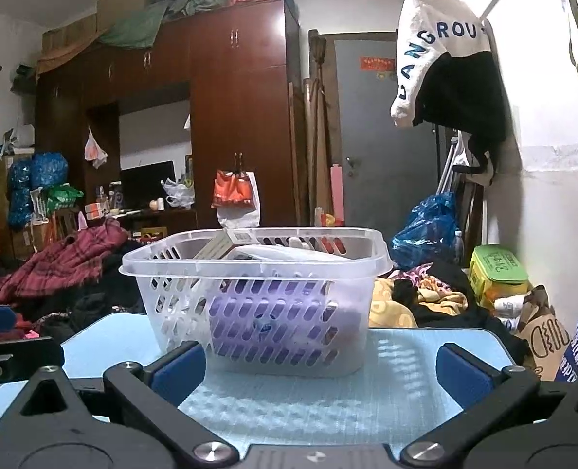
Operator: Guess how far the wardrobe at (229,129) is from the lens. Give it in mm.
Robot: ~2550 mm
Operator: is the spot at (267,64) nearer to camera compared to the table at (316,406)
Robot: No
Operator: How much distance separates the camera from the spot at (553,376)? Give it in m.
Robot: ~0.700 m
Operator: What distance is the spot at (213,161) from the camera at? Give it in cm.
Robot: ~261.1 cm
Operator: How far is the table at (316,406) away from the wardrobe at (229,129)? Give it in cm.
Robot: ~247.0 cm
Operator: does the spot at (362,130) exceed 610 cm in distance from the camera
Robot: No
